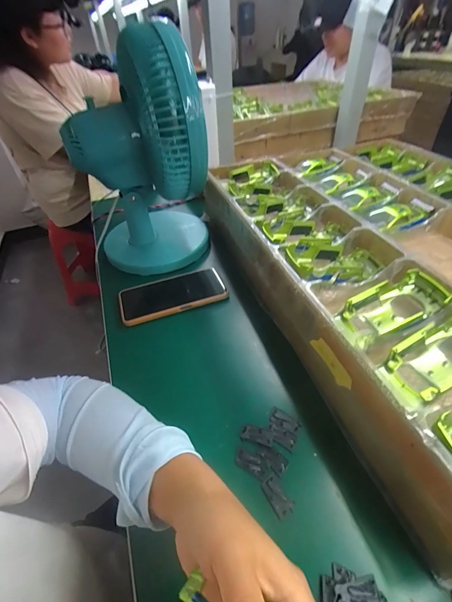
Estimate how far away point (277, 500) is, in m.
0.278
